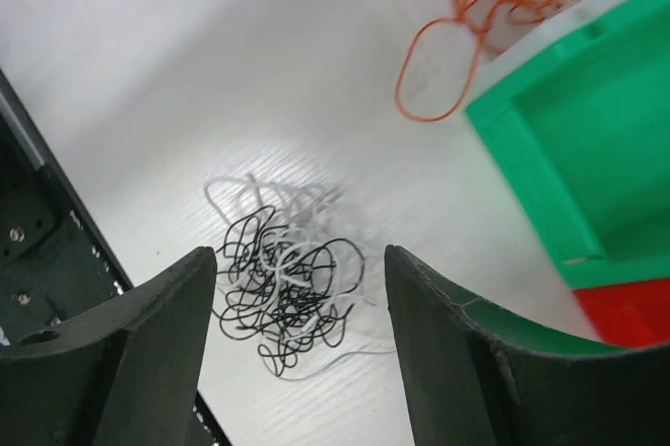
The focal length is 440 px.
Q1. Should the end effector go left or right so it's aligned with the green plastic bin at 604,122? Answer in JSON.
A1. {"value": "right"}

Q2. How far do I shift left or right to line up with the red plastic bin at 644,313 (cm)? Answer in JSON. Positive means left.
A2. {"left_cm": -17.8}

